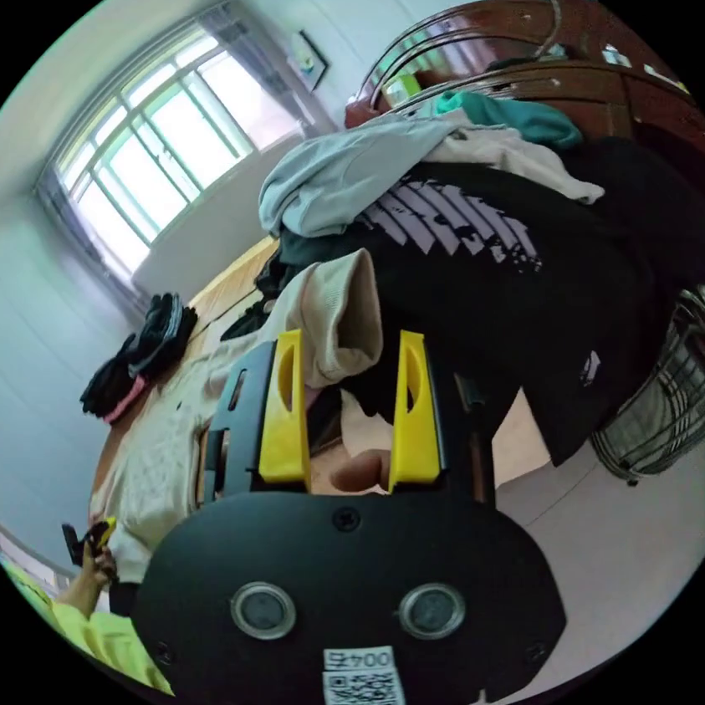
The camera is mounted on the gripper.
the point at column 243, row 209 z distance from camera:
144.8 centimetres.
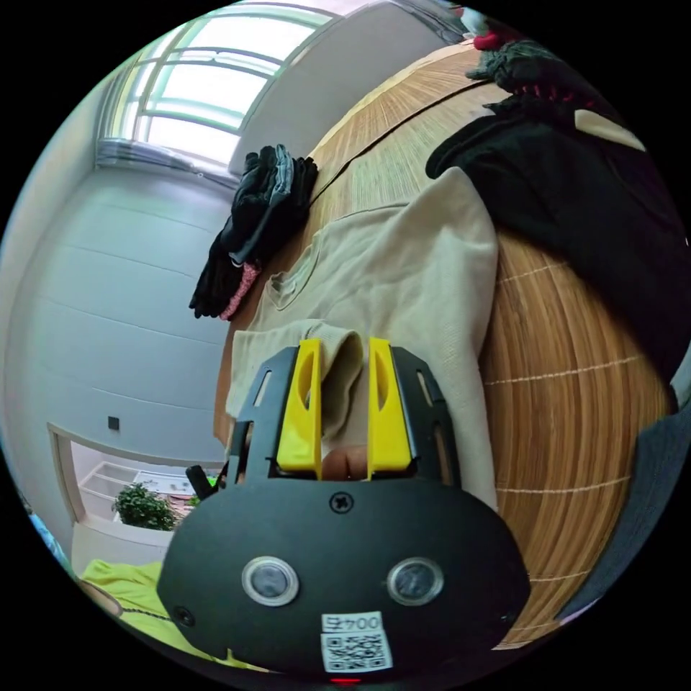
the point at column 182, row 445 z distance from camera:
100.7 centimetres.
